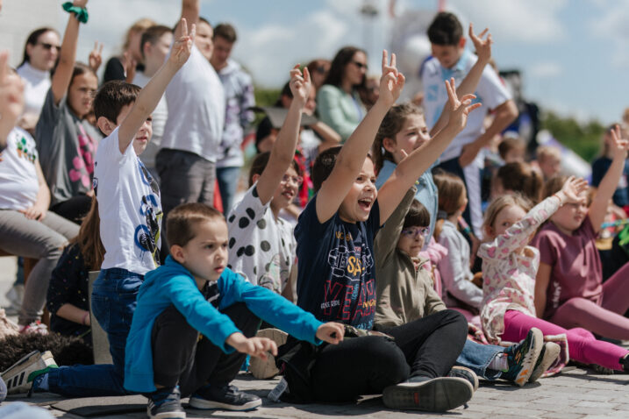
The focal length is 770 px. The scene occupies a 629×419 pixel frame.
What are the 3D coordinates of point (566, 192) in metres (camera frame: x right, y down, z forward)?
(1.66, -0.11, 5.10)

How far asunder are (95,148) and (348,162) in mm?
3068

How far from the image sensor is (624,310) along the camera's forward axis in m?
5.48

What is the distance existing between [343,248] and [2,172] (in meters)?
2.82

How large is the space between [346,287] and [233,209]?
116 centimetres

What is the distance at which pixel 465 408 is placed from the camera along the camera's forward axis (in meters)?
3.57

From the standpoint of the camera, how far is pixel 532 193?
6574 millimetres

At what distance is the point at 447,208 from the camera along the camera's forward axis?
18.3 ft

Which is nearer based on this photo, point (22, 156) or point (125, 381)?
point (125, 381)

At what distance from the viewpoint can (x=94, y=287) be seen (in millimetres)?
3656

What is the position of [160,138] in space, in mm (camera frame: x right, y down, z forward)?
(-1165, -543, 5879)

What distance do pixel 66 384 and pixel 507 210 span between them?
9.99 ft

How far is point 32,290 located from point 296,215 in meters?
2.23

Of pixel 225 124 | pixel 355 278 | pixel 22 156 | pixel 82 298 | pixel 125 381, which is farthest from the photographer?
pixel 225 124

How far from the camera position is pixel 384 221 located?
405cm

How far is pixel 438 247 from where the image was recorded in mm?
5066

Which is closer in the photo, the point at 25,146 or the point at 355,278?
the point at 355,278

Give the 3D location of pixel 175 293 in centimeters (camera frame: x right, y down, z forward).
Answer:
(-56, 33, 309)

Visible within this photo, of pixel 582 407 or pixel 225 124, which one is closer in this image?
pixel 582 407

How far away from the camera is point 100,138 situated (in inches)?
249

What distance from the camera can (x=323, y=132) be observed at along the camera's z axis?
6.93 meters

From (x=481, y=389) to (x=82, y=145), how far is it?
353cm

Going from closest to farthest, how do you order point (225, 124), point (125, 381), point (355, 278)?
point (125, 381) < point (355, 278) < point (225, 124)
